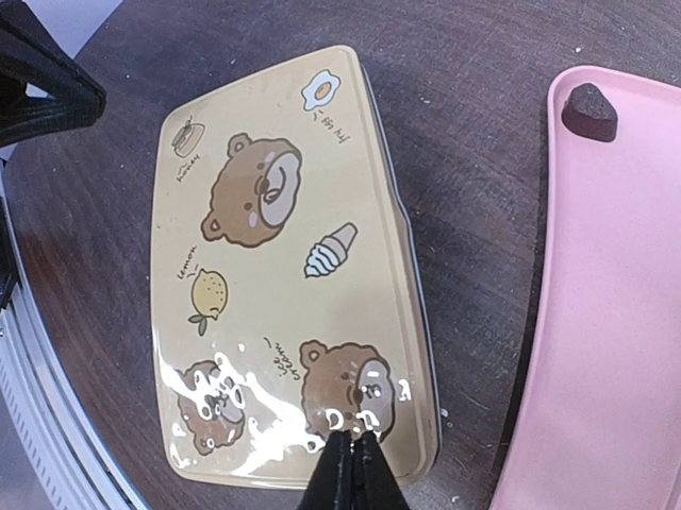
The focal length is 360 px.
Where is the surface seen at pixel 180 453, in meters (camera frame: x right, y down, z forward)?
(-0.070, 0.085, 0.126)

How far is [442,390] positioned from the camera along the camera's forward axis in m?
0.154

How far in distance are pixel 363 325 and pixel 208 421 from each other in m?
0.075

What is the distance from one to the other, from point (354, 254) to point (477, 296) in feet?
0.229

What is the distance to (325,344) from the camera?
0.122 meters

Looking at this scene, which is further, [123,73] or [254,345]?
[123,73]

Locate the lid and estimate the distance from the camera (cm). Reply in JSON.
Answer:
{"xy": [277, 255], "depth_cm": 13.7}

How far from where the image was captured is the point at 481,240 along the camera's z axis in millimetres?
166

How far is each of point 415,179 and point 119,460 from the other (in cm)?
27.0

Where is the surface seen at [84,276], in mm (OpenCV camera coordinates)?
(-213, 20, 241)

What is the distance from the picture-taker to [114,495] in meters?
0.185

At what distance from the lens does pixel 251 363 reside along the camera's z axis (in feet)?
0.421

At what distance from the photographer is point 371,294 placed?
12.1cm

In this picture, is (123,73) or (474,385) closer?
(474,385)

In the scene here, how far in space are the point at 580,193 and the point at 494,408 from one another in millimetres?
113

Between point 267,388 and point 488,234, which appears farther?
point 488,234

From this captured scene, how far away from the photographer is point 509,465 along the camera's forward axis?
12.8cm

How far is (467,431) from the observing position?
0.476ft
